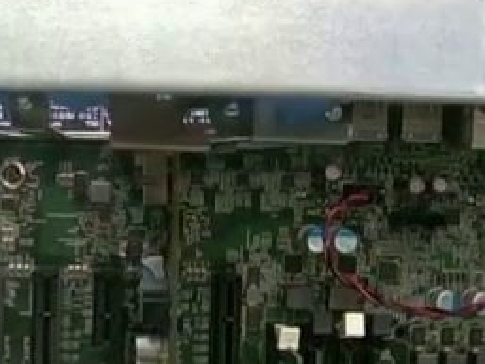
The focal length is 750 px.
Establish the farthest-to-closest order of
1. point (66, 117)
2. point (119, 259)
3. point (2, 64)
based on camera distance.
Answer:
point (119, 259) > point (66, 117) > point (2, 64)

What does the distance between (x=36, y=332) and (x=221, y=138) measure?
0.131m

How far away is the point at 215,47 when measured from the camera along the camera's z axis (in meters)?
0.107

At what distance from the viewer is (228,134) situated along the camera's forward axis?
0.151 meters

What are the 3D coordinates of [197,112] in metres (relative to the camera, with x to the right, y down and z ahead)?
(-0.009, -0.014, 0.145)

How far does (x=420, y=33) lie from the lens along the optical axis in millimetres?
113

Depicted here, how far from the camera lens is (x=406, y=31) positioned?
11.2 centimetres

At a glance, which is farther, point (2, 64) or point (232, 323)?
point (232, 323)

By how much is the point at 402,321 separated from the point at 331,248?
37 millimetres

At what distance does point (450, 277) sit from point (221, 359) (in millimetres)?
85

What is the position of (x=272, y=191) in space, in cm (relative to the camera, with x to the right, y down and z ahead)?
(1.0, 0.3, 26.4)

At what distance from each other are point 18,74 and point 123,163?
0.153 m

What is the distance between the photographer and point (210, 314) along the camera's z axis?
0.258m

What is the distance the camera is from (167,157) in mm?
254

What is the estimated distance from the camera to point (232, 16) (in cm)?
10.7

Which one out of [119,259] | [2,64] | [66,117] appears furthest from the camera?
[119,259]

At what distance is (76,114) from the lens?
0.142 metres

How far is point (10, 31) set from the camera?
0.101m

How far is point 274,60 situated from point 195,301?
0.163 meters

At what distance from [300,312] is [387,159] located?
61mm

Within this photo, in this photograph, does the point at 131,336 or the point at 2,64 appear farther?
the point at 131,336

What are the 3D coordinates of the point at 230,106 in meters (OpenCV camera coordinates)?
(-0.003, -0.015, 0.148)

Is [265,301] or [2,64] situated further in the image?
[265,301]
